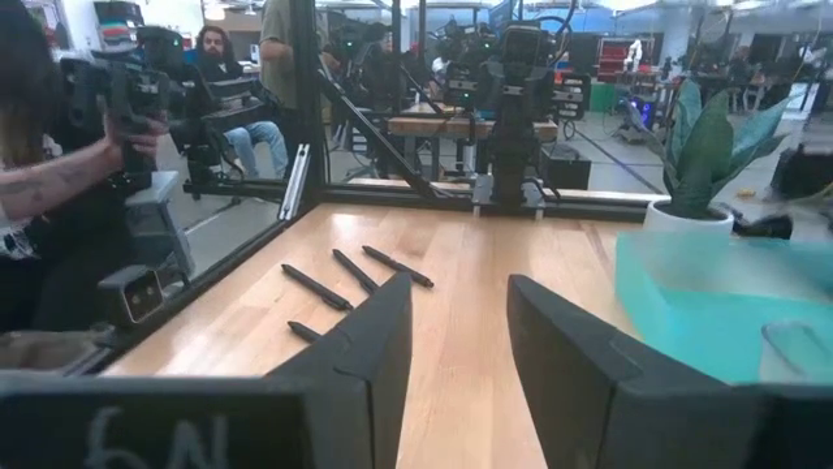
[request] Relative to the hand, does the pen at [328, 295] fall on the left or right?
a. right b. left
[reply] b
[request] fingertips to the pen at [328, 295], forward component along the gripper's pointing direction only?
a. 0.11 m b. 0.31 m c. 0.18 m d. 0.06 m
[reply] b
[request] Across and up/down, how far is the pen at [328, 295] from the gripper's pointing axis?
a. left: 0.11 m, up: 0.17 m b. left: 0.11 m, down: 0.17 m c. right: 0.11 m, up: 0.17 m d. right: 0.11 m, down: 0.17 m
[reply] b
